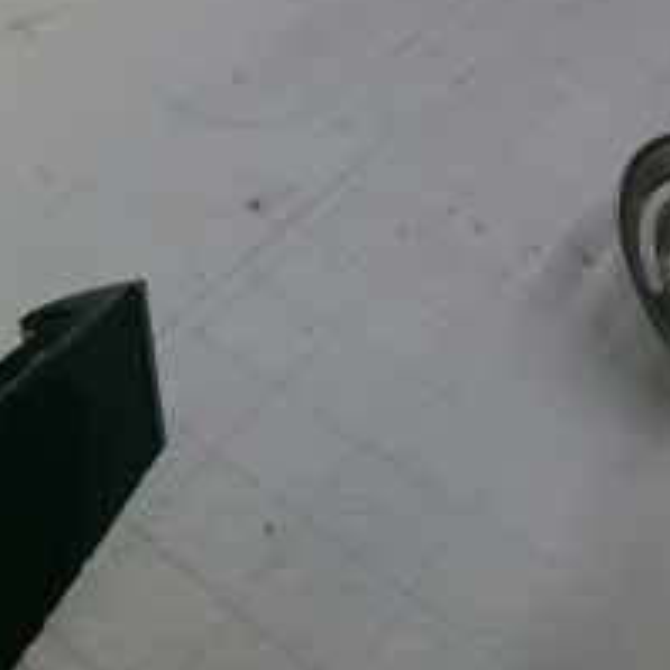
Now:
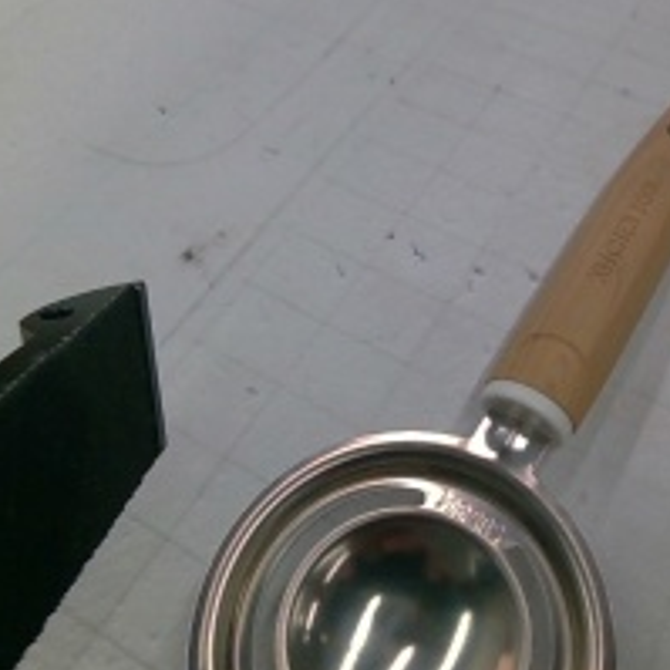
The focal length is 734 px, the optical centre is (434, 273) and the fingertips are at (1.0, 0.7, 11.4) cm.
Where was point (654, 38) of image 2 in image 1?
out of view
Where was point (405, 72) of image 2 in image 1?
[471, 74]
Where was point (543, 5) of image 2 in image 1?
[603, 33]
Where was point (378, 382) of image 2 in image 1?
[434, 335]
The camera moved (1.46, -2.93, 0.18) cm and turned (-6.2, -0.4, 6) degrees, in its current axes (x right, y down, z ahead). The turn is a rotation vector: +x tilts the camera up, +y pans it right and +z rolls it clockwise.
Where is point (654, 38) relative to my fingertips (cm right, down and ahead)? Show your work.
Same point in image 1: out of view, so can't triangulate
Estimated depth ≈ 24.8 cm
Right of the camera = (x - centre x) * depth / focal length = (654 - 434) * 24.8 / 734 = 7.4 cm
Down from the camera = (y - centre y) * depth / focal length = (38 - 273) * 24.8 / 734 = -7.9 cm
From the fingertips = (right, down, depth) - fingertips = (7.4, -7.9, 24.8) - (1.0, 0.7, 11.4) = (6.4, -8.6, 13.4) cm
Between the fingers? no
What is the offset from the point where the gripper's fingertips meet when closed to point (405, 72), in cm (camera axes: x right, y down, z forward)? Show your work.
Same point in image 1: (471, 74)
Lens distortion: small
With the camera's turn undone = (471, 74) rotated by (6.2, 0.4, -6) degrees = (452, -17)
Disparity in y = -17 - 72 = -89 px
Pixels from centre = -17 - 273 = -290 px
Depth = (focal length * move down - pixels from centre * move ahead) / disparity = (734 * (-2.93) - (-290) * 0.18) / (-89) = (-2150.62 - (-52.2)) / (-89) = -2098.42 / (-89) = 23.6 cm
Right of the camera = (x - centre x) * depth / focal length = (405 - 434) * 23.6 / 734 = -0.9 cm
Down from the camera = (y - centre y) * depth / focal length = (72 - 273) * 23.6 / 734 = -6.5 cm
From the fingertips = (right, down, depth) - fingertips = (-0.9, -6.5, 23.6) - (1.0, 0.7, 11.4) = (-1.9, -7.2, 12.2) cm
Between the fingers? no
